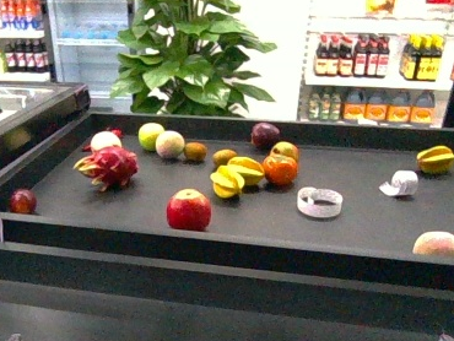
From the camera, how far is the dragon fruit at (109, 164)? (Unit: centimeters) 118.3 centimeters
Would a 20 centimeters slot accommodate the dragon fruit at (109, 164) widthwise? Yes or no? yes
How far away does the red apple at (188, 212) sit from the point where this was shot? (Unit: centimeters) 101.1 centimeters
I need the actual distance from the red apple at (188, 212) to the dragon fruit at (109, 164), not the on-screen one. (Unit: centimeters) 28.2 centimeters
